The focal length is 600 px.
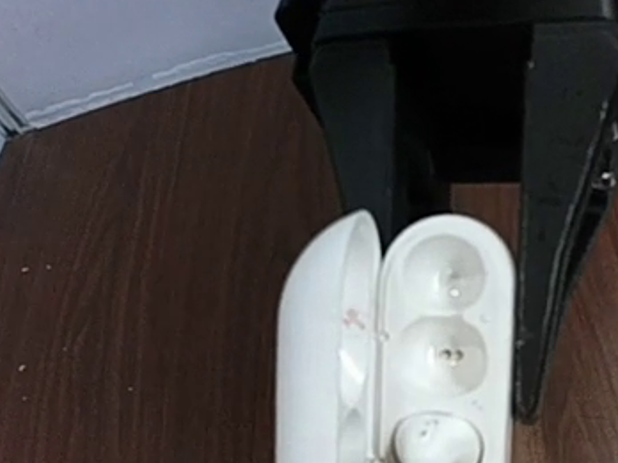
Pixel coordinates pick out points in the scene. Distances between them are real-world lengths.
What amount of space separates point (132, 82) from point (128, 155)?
0.140 meters

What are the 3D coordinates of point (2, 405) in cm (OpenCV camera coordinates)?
(-28.6, 15.9, 49.2)

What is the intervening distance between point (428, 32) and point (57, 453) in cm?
45.7

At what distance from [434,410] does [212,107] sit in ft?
1.799

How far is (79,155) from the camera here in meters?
0.651

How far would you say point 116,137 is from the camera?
640 millimetres

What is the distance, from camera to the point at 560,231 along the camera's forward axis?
0.103 meters

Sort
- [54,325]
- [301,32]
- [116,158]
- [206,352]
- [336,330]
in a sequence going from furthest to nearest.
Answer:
[116,158]
[54,325]
[206,352]
[301,32]
[336,330]

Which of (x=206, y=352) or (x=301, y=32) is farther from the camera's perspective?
(x=206, y=352)

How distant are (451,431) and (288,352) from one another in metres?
0.030

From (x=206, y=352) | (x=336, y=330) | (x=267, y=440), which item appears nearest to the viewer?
(x=336, y=330)

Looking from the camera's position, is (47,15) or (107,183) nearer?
(107,183)

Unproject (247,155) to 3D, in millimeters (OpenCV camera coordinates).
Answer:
(-57, -70, 549)

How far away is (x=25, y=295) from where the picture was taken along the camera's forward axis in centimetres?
55.6

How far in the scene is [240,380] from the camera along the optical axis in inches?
16.67

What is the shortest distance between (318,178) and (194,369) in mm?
187

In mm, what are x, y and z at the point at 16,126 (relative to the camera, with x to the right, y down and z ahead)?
(-415, -138, 769)

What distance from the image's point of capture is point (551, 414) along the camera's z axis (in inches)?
13.11

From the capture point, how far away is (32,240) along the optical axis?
59.9 centimetres

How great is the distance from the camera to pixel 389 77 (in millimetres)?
122

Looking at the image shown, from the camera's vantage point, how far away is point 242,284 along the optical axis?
46.9 cm

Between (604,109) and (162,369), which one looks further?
(162,369)

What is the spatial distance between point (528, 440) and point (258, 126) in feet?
1.222
